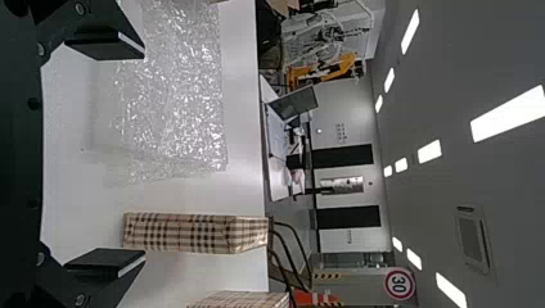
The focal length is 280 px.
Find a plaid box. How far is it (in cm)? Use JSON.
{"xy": [161, 232], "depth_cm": 22.6}
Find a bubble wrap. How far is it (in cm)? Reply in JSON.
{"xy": [167, 125], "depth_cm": 29.3}
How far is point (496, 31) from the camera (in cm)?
282.6
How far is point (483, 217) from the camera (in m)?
3.41
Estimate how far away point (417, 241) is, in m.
6.52
